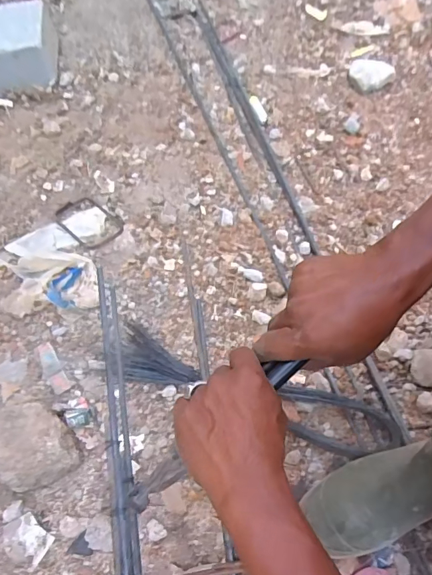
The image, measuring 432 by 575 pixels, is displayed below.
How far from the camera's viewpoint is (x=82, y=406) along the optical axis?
58.4cm

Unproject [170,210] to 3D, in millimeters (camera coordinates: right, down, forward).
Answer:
(-71, -117, 805)

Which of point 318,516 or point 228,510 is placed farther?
point 318,516

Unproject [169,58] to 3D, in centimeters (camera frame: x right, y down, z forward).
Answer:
(-8.3, -44.6, 105.6)

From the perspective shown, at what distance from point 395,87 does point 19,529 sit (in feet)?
3.347

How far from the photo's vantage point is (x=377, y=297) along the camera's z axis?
32.3cm

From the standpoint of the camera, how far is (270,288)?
27.14 inches

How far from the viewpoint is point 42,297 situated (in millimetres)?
680

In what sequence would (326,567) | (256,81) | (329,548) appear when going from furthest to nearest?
(256,81) → (329,548) → (326,567)

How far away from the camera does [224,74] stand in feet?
3.347

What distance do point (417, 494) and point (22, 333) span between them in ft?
1.907

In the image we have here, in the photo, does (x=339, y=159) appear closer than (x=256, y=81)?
Yes

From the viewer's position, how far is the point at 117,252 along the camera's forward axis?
747 mm

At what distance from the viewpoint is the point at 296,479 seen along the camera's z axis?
50.2 centimetres

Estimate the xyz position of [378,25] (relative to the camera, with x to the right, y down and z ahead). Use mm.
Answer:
(375, -560, 1105)

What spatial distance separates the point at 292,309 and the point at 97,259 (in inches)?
18.58

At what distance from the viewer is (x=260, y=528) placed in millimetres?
252

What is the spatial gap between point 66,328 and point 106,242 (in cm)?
16.4

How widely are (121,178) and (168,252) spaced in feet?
0.607

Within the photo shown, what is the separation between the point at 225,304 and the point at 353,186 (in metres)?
0.334

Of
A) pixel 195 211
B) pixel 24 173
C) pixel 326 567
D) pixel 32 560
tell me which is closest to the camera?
pixel 326 567

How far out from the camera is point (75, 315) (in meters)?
0.675

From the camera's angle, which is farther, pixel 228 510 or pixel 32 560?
pixel 32 560
